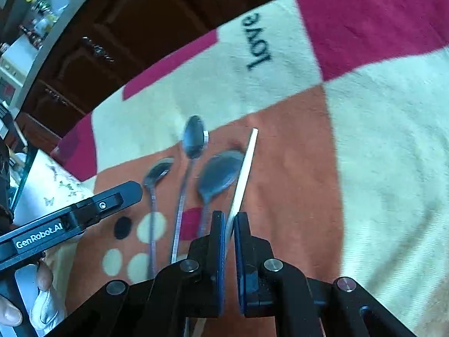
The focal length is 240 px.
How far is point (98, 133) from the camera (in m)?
0.33
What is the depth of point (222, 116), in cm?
22.1
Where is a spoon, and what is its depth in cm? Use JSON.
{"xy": [195, 139], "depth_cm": 22.3}
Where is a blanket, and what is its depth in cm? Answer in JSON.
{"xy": [381, 87], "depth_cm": 13.7}
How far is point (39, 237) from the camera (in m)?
0.10
